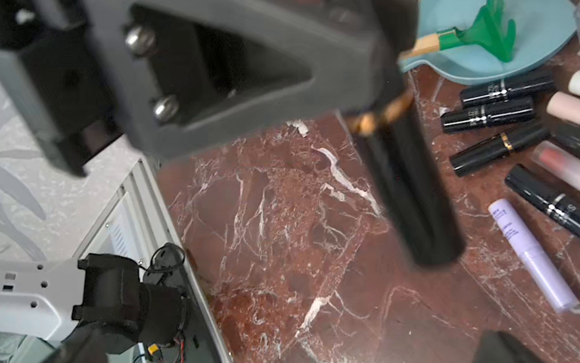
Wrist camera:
From the lens, the teal dish at (540, 10) is about 14.0 inches away.
The green toy rake at (487, 29) is at a depth of 14.8 inches.
The distance of the green toy rake at (487, 29) from the teal dish at (540, 10) is about 1.8 inches.
Comparing the spot at pixel (395, 321) with the spot at pixel (75, 56), the nearer to the camera is the spot at pixel (75, 56).
The z-distance from the camera to the spot at pixel (409, 185) is 4.4 inches.
Between the spot at pixel (66, 236) and the spot at pixel (517, 115), the lens is nearest to the spot at pixel (517, 115).
The camera sees the spot at pixel (58, 250) at a depth of 31.0 inches.
The camera is separated from the spot at pixel (67, 247) by 31.2 inches.
